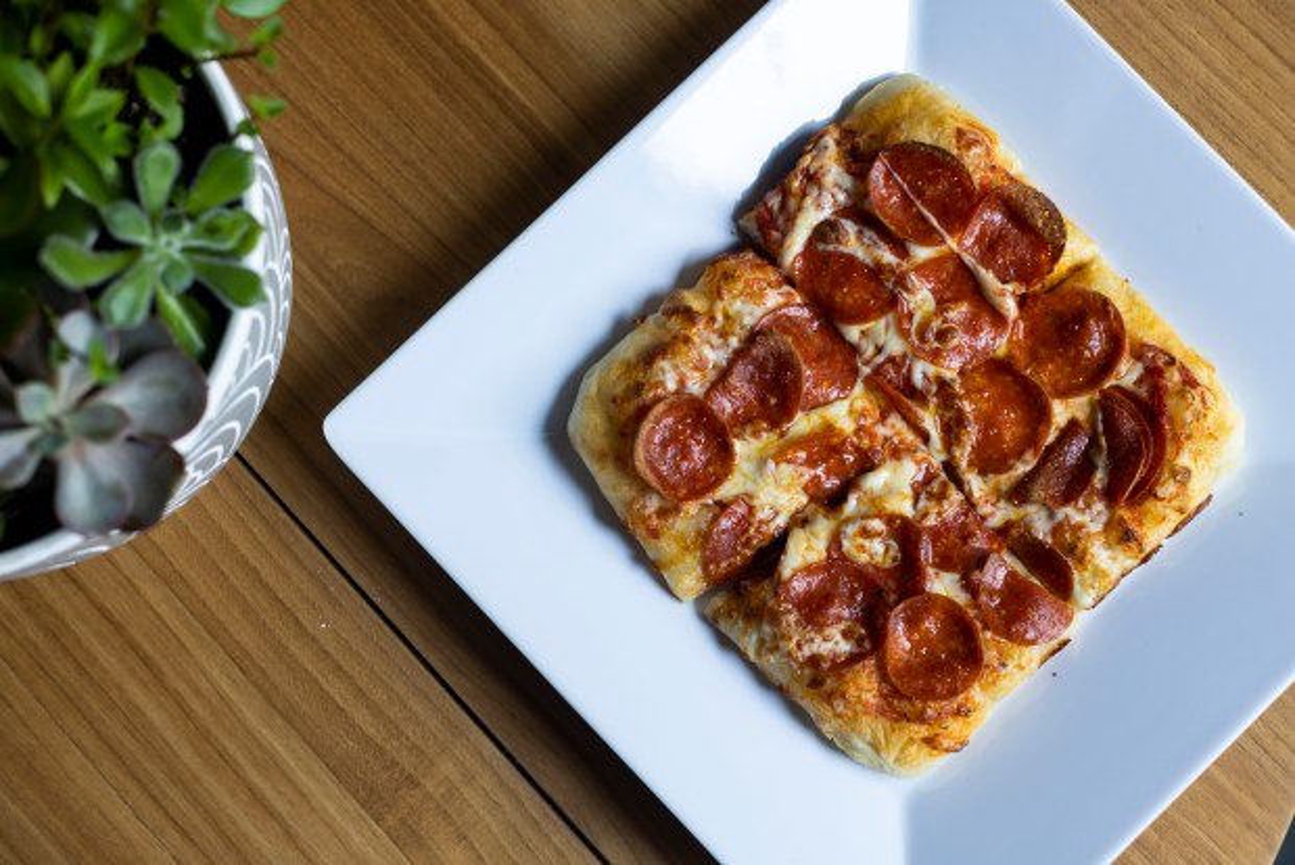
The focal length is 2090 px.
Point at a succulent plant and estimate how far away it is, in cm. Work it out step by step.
Pixel: (168, 245)
Endpoints: (99, 297), (251, 180)
Size in the image = √((251 - 99)² + (297 - 180)²) = 192 px
Physical size ≈ 4.3 cm
Distance = focal length × physical size / size in the image = 2090 × 4.3 / 192 = 46.8 cm
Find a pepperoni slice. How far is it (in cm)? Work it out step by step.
Pixel: (1070, 341)
Endpoints: (1011, 335), (1126, 345)
Size in the image = √((1126 - 1011)² + (345 - 335)²) = 115 px
Physical size ≈ 3.5 cm
Distance = focal length × physical size / size in the image = 2090 × 3.5 / 115 = 63.6 cm
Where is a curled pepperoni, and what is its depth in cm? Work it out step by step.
Pixel: (1122, 441)
Endpoints: (1120, 389), (1126, 500)
Size in the image = √((1126 - 1120)² + (500 - 389)²) = 111 px
Physical size ≈ 3.3 cm
Distance = focal length × physical size / size in the image = 2090 × 3.3 / 111 = 62.1 cm
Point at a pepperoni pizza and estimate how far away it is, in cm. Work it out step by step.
Pixel: (903, 427)
Endpoints: (828, 734), (984, 126)
Size in the image = √((984 - 828)² + (734 - 126)²) = 628 px
Physical size ≈ 18.9 cm
Distance = focal length × physical size / size in the image = 2090 × 18.9 / 628 = 62.9 cm
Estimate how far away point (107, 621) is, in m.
0.646
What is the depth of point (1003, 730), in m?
0.648
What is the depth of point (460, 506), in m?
0.629
